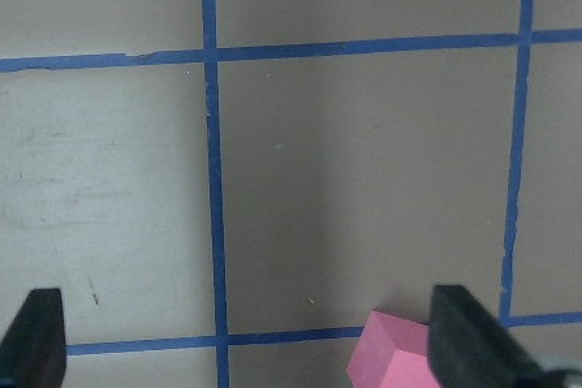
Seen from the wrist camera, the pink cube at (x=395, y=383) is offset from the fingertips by 12.8 cm to the right.
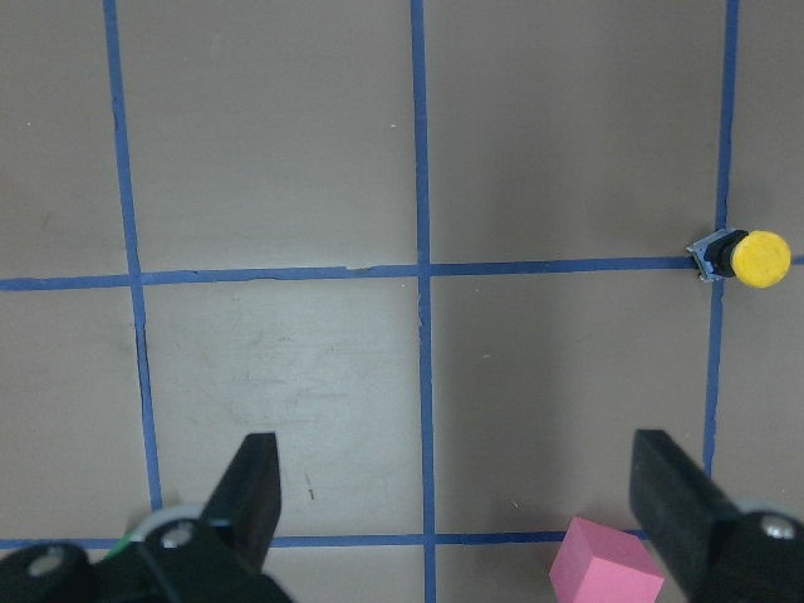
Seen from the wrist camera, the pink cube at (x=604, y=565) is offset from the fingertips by 13.2 cm to the right.
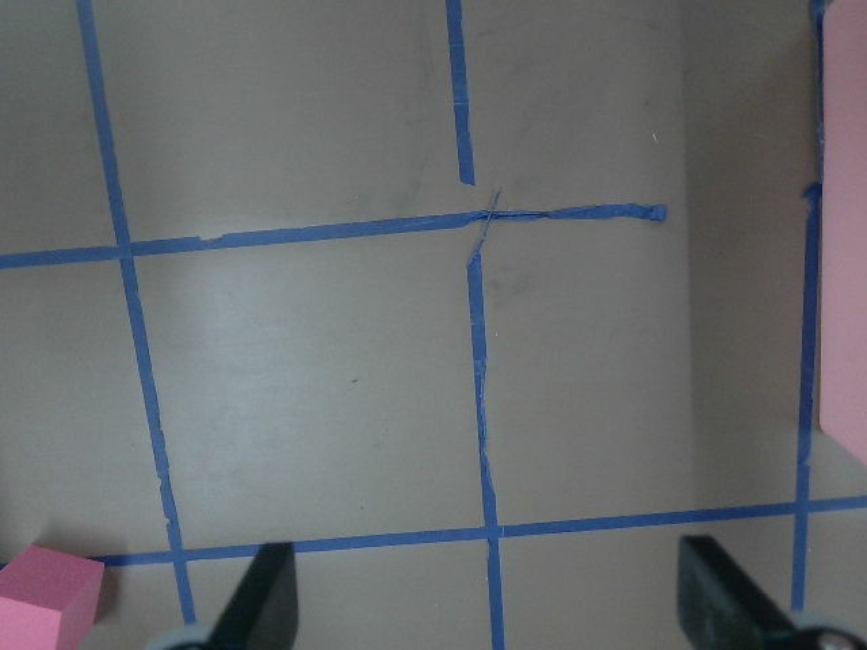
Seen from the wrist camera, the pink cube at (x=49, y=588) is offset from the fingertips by 29.1 cm to the left.
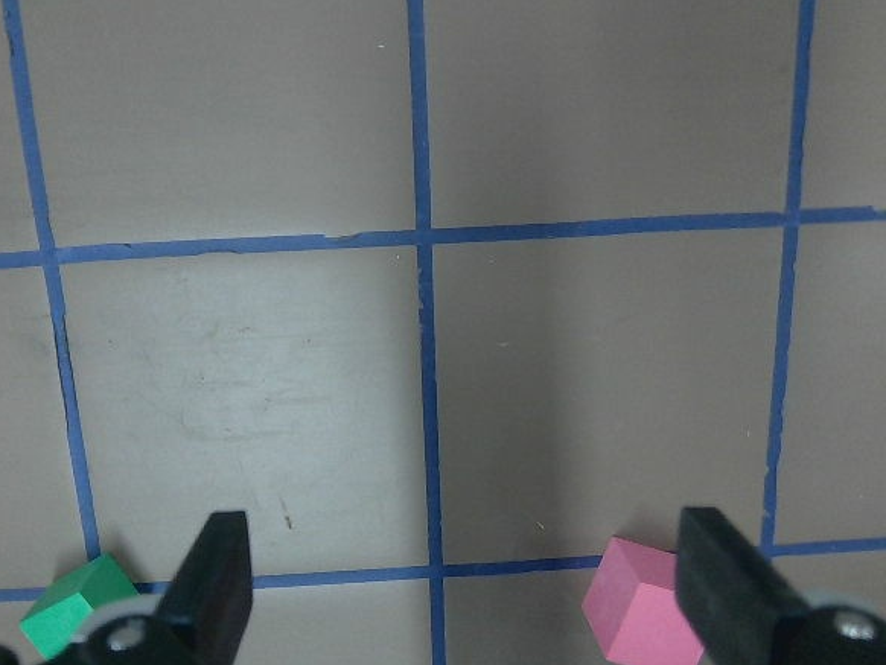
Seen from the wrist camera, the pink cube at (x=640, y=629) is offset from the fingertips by 13.0 cm to the right.
